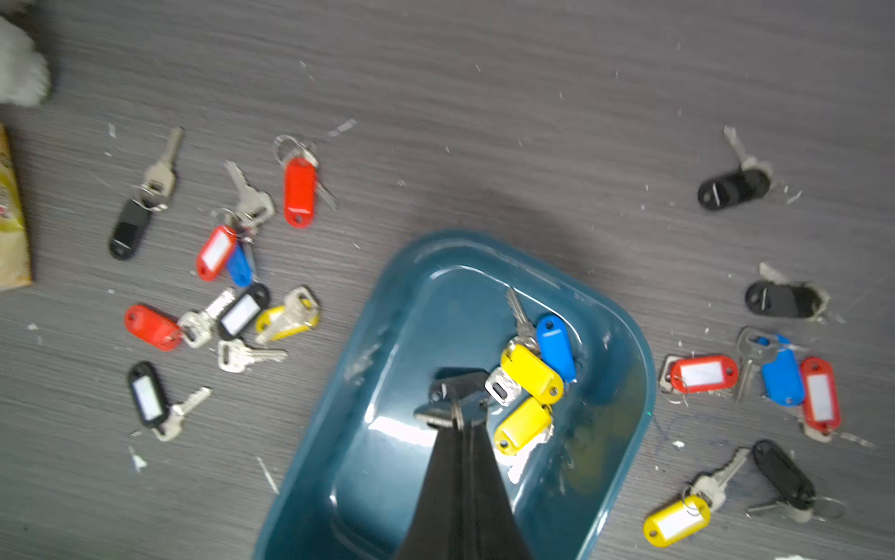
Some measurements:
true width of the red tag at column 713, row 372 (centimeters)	2.4
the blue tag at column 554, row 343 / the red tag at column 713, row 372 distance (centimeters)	12.0
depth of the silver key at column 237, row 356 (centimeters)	24.1
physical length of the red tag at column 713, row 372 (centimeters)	5.0
